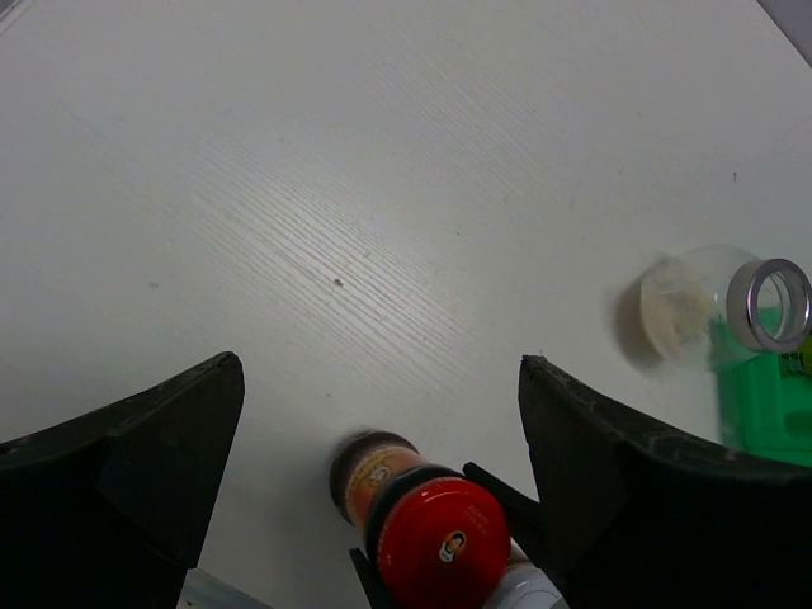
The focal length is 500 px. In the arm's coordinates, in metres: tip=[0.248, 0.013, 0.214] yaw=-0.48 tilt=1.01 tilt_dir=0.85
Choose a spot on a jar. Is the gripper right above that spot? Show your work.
Jar: pixel (720, 305)
Spot straight below the gripper: (283, 354)
Error right in the picture ≈ 0.295 m
Error up in the picture ≈ 0.036 m
Picture right, in the arm's axes = (cos(yaw), sin(yaw)) = (cos(-0.48), sin(-0.48)) = (0.887, -0.462)
Picture up, in the arm's axes = (-sin(yaw), cos(yaw)) = (0.462, 0.887)
Move = error right * picture right + error up * picture up = 0.295 * (0.887, -0.462) + 0.036 * (0.462, 0.887) = (0.278, -0.104) m
Goal = tip + move = (0.248, 0.013) + (0.278, -0.104) = (0.526, -0.091) m
Distance to move = sqrt(0.278^2 + (-0.104)^2) = 0.297 m
Lined up (within 0.02 m)? 0.297 >= 0.02, so no
